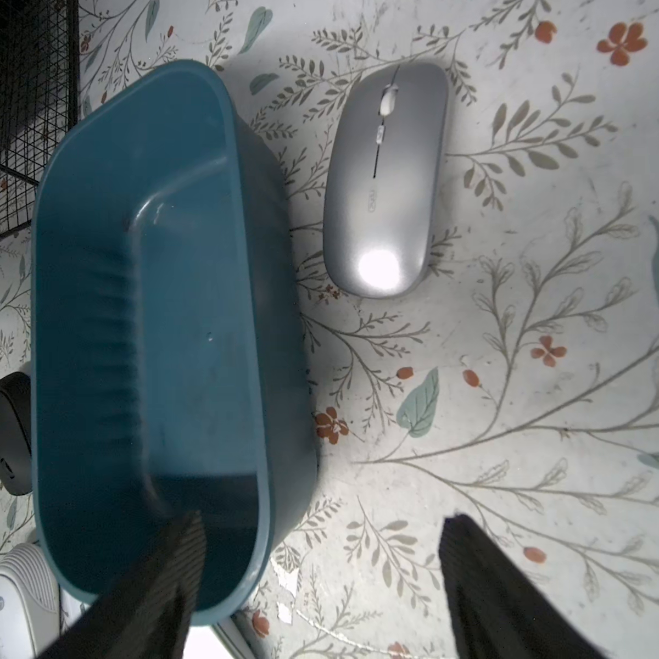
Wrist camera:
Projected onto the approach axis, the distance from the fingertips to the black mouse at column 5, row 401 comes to 18 cm.
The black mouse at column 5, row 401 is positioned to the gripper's left.
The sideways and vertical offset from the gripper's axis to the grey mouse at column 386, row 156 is 3 cm to the right and 7 cm up.
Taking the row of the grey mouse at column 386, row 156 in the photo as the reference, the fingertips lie below it.
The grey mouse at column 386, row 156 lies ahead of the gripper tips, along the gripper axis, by 13 cm.
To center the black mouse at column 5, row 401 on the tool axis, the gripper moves 27 cm to the left and 11 cm down.
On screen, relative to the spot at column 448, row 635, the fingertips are higher.
